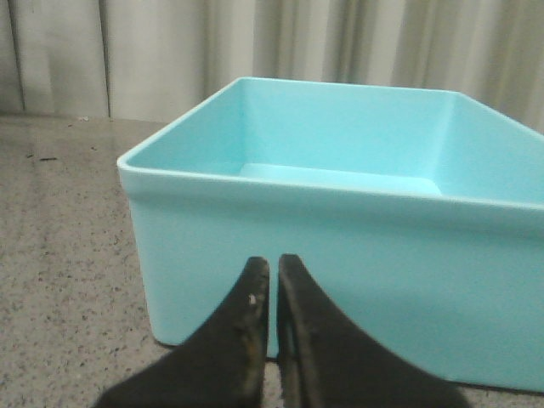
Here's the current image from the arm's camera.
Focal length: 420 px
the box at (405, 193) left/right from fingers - Right 56 millimeters
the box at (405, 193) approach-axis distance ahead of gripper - 65 millimeters
